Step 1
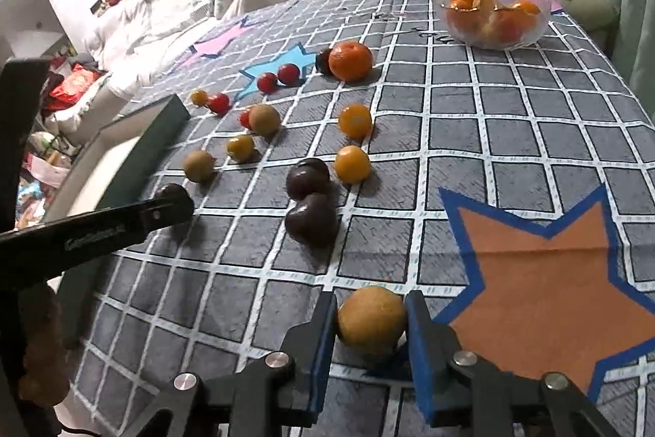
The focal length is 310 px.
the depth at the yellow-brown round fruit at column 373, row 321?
10.1 centimeters
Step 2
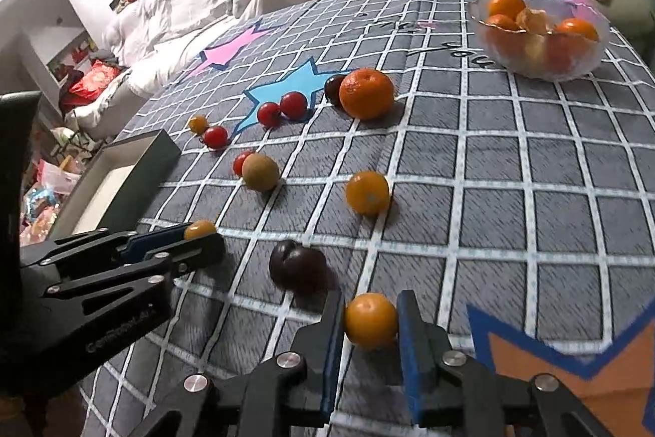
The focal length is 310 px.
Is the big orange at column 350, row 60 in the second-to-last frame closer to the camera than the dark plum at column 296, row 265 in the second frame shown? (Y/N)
N
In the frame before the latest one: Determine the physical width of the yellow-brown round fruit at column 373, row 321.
2.5 centimeters
